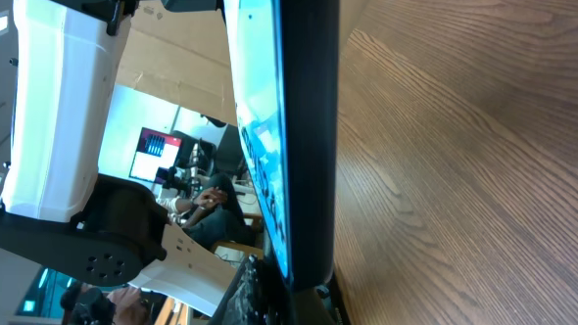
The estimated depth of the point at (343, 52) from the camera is 81.0 cm.
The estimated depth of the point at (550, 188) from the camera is 31.5 cm.
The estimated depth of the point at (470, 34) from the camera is 45.4 cm.
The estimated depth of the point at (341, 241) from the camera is 59.7 cm.
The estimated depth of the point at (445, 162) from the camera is 43.5 cm.
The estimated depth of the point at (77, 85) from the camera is 21.7 cm.
